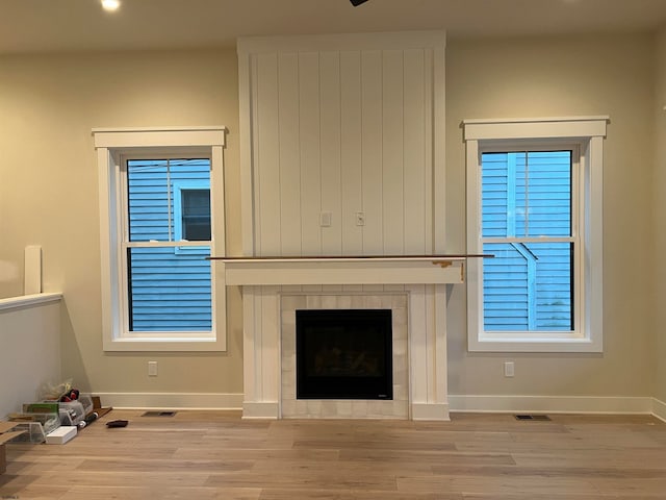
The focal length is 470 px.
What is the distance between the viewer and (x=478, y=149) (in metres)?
3.53

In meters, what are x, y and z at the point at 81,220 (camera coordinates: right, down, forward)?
(-1.99, -0.23, 3.68)

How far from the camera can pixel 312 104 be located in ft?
11.0

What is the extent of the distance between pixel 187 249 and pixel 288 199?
997 millimetres

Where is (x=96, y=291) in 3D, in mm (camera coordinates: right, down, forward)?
(-1878, 326, 3691)

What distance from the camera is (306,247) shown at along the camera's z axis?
3.39m

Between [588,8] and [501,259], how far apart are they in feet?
5.85

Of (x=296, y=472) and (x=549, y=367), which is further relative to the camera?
(x=549, y=367)

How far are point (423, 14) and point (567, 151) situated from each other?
1.53 metres

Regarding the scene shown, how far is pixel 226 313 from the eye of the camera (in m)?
3.63

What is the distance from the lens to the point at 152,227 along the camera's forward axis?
3.78 m

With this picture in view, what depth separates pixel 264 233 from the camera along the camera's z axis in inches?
134

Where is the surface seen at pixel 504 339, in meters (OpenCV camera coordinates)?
(1.31, 0.68, 3.56)

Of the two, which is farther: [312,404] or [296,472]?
[312,404]

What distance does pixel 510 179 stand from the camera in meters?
3.59

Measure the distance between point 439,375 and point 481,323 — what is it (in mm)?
585

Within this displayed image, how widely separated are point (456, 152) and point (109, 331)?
302 cm

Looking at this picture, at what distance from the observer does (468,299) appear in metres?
3.51

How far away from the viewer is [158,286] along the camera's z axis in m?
3.79

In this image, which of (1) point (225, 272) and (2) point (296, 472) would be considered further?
(1) point (225, 272)

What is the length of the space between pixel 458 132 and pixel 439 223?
733mm
